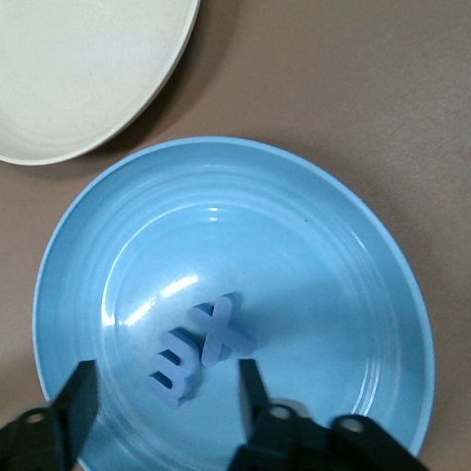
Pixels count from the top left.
Prompt: Looking at this image, which object is farther from the gripper's fingertips: the blue plate @ (309, 245) or the cream plate @ (53, 70)?
Response: The cream plate.

Prompt: Moving the cream plate @ (53, 70) toward the blue letter: up or down, as seen in the picture?
Response: Down.

Prompt: Pretend the robot grabs the cream plate @ (53, 70) and brings it to the blue letter. Does the gripper carry it left or right in the frame?
Response: Right.

